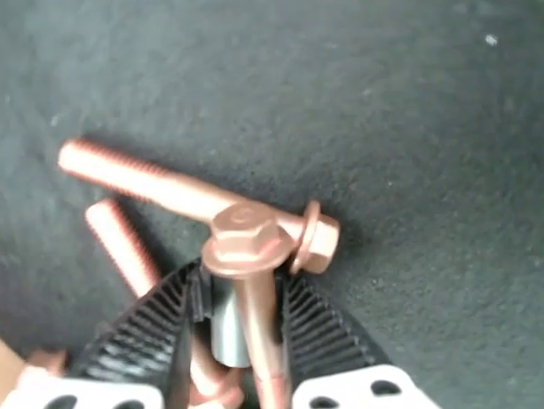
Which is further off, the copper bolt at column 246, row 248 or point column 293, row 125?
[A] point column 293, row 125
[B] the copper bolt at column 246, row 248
[A]
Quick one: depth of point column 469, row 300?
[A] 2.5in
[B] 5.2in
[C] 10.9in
[B]
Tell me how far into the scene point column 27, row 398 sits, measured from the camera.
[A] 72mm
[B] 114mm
[A]
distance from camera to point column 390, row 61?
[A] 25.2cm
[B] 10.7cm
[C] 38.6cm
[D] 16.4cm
[B]
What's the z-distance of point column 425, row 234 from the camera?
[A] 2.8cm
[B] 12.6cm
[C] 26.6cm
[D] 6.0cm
[B]
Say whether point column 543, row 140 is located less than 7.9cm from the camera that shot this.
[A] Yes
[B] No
[B]
